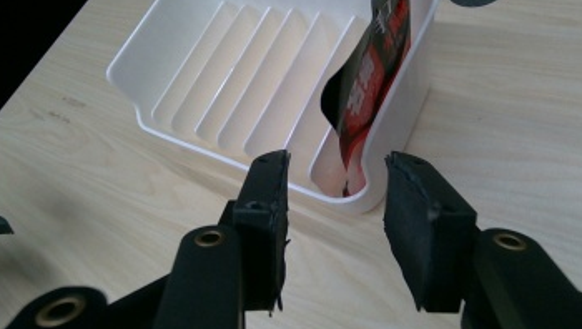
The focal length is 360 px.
[request] depth check: the surface at (552, 29) vs the surface at (489, 283), which is farther
Answer in a sentence.
[reply] That would be the surface at (552, 29).
[request] At what distance from the camera does the surface at (428, 42) appear? Tell me briefly.
[reply] About 212 millimetres from the camera.
[request] distance camera the white ribbed tray at (143, 52)
Answer in a sentence.
[reply] The camera is 306 millimetres from the white ribbed tray at (143, 52).
